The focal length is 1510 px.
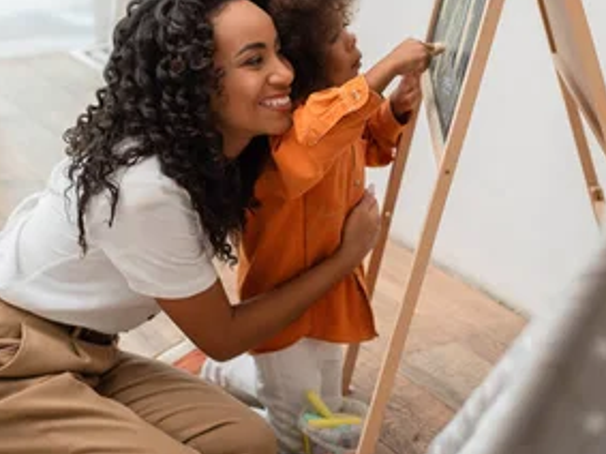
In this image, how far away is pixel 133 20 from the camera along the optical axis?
2.05 m

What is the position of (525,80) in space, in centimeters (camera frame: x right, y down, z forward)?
(40, -26, 272)

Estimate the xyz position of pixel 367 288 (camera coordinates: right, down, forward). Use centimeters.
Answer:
(10, 10, 237)

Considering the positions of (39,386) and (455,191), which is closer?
(39,386)

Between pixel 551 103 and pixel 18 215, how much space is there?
0.97 m

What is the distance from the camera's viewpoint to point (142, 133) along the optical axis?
203 centimetres

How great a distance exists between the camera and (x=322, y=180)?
7.20ft

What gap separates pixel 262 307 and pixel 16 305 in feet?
1.14

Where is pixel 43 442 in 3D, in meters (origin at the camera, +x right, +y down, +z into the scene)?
(-0.35, 0.29, 2.09)

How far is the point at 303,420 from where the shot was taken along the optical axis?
2.29 m

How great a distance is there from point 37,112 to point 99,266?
1.82 metres

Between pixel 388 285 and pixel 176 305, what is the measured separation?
928 mm

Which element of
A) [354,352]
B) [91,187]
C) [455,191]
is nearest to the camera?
[91,187]

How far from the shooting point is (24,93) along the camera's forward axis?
4.00 meters

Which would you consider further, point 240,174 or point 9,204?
point 9,204

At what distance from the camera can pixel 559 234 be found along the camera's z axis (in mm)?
2702

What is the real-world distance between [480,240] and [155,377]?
35.1 inches

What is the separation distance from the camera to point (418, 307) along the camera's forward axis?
281 cm

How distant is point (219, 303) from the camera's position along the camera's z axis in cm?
208

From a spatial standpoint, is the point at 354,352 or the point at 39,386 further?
the point at 354,352

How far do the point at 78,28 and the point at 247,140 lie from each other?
8.23 ft

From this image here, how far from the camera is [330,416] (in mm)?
2304

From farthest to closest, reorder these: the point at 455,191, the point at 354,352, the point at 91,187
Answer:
the point at 455,191
the point at 354,352
the point at 91,187
